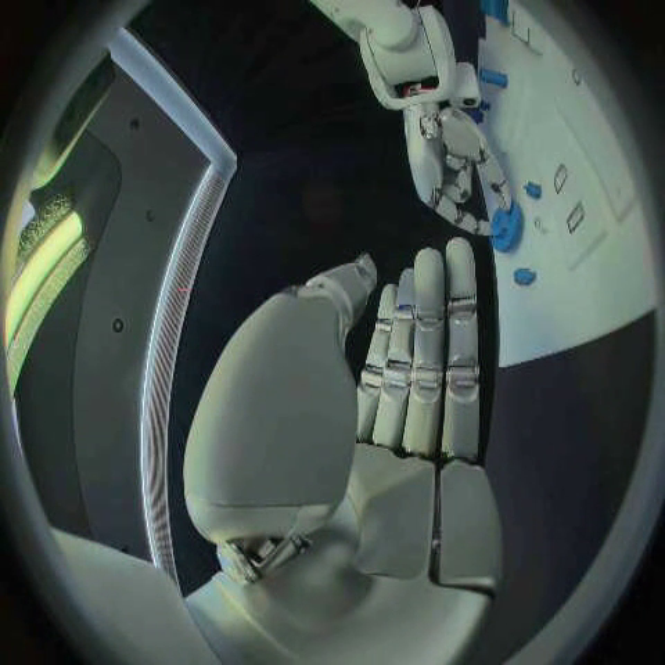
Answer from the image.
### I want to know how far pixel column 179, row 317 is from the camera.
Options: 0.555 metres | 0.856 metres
0.856 metres

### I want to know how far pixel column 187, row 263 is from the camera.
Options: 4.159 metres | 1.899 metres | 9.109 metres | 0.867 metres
0.867 metres

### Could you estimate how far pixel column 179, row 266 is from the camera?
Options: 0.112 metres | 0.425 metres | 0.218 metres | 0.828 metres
0.828 metres

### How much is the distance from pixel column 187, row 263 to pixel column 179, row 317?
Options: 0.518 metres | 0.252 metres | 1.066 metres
0.252 metres

